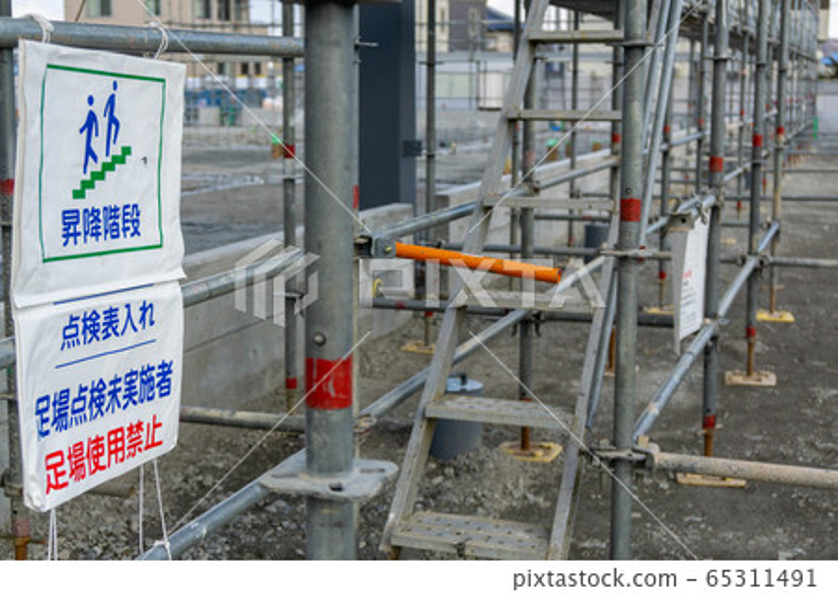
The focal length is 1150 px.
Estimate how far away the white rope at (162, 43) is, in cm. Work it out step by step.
Opposite edges: (155, 20), (159, 57)
True size ~ 9.6 cm
Size in pixels = sqrt((159 - 155)**2 + (57 - 20)**2) = 37 px
Depth = focal length * true size / size in pixels = 1150 * 9.6 / 37 = 298.4 cm
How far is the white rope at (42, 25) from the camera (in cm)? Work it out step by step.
Opposite edges: (27, 13), (50, 42)
True size ~ 8.1 cm
Size in pixels = sqrt((50 - 27)**2 + (42 - 13)**2) = 37 px
Depth = focal length * true size / size in pixels = 1150 * 8.1 / 37 = 251.8 cm
